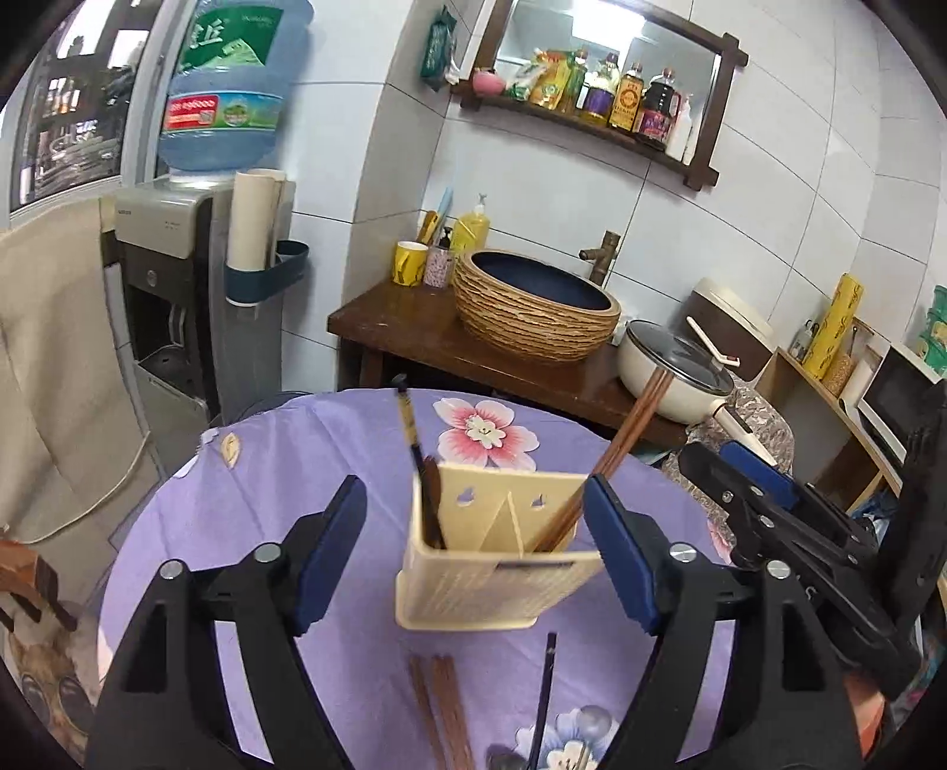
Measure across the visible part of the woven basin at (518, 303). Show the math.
Real size ≈ 34.2 cm
Edges: (452, 281), (610, 335)
Size in the image = √((610 - 452)² + (335 - 281)²) = 167 px
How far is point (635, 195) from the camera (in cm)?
85.1
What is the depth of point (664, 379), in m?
0.244
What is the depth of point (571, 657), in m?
0.263
